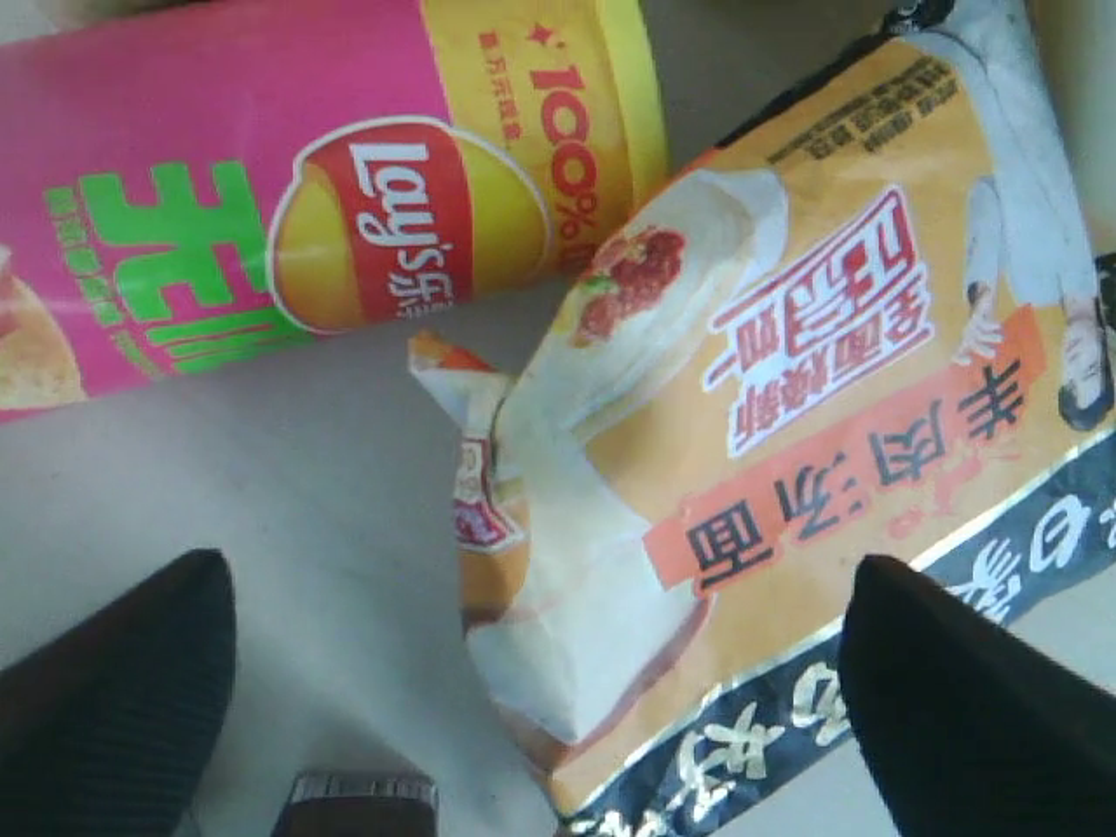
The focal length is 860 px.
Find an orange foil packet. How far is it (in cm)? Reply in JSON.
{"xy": [783, 400], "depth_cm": 14.7}
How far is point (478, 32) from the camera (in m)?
0.146
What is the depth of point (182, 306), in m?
0.147
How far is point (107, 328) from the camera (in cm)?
14.6
